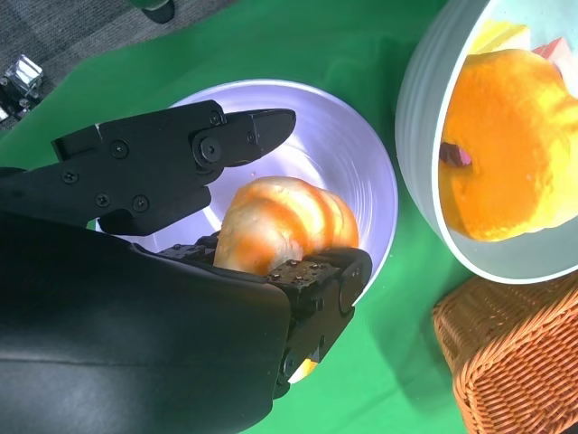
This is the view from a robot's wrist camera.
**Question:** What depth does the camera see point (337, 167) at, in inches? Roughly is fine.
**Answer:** Depth: 10 in.

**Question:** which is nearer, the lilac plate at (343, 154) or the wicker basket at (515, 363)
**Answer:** It looks like the lilac plate is nearer.

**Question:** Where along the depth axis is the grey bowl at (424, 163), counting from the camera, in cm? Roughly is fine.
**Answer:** 17 cm, roughly.

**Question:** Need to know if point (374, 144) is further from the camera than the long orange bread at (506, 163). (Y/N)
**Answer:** Y

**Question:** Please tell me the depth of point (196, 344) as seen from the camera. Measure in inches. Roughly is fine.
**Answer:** 3 in or so.

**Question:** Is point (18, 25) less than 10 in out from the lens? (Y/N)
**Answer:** N

